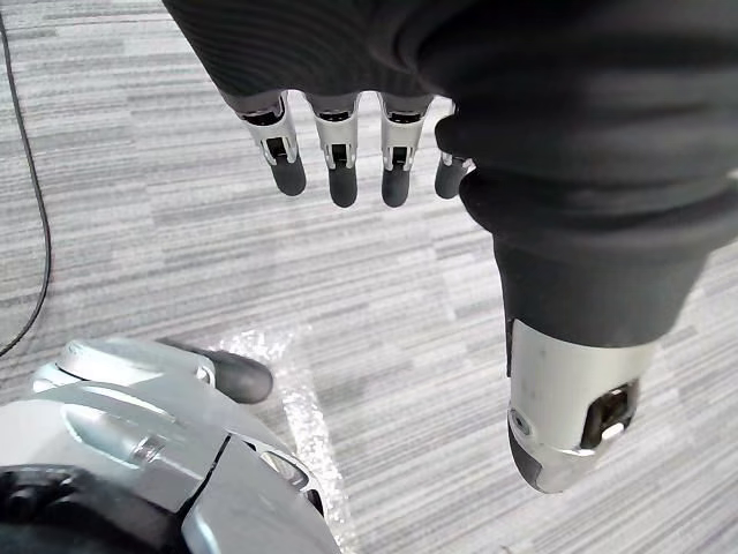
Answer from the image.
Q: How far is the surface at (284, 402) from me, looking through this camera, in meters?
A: 0.513m
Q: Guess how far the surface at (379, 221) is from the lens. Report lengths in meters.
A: 0.608m
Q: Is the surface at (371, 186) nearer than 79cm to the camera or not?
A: yes
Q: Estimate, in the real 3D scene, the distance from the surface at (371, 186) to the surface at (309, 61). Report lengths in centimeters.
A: 55.5cm
